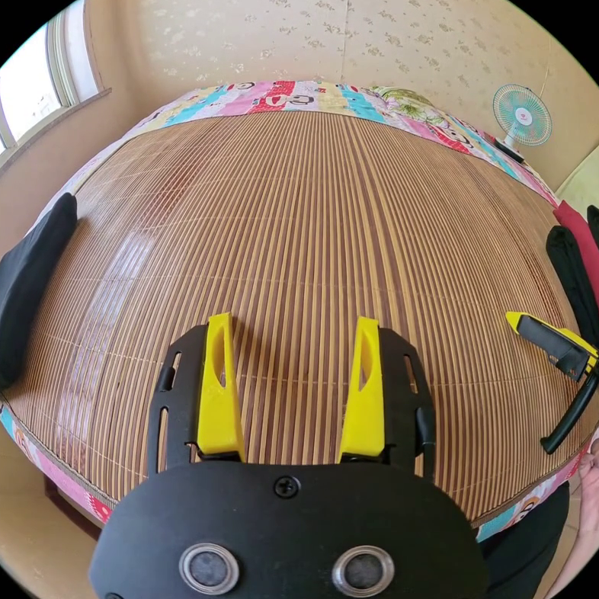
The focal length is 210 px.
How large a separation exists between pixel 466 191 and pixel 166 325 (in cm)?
52.2

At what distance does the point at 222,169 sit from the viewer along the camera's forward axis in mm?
287

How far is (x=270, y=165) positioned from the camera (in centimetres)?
29.2

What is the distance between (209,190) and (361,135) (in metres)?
0.361

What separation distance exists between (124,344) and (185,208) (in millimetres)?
180

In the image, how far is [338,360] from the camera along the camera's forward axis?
6.04 inches

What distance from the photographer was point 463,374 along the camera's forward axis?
5.88 inches

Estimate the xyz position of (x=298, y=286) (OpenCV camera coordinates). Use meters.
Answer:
(-0.001, -0.011, 0.184)

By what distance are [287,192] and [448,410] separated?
0.941ft

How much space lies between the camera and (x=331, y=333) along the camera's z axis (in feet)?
0.538

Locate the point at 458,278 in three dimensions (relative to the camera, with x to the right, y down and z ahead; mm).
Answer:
(178, -27, 203)

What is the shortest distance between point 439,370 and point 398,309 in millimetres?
64

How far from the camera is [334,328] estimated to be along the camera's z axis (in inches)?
6.53

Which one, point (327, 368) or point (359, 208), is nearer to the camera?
point (327, 368)

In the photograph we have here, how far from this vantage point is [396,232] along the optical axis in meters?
0.229

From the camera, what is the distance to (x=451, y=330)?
171mm

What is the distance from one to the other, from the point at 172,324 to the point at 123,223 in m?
0.204

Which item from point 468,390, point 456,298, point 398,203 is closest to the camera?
point 468,390

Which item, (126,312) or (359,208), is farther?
(359,208)

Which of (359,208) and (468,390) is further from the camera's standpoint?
(359,208)

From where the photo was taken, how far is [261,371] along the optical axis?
147mm

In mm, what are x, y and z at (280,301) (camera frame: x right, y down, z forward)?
(-16, 1, 176)

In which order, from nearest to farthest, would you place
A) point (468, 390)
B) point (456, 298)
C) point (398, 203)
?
point (468, 390)
point (456, 298)
point (398, 203)
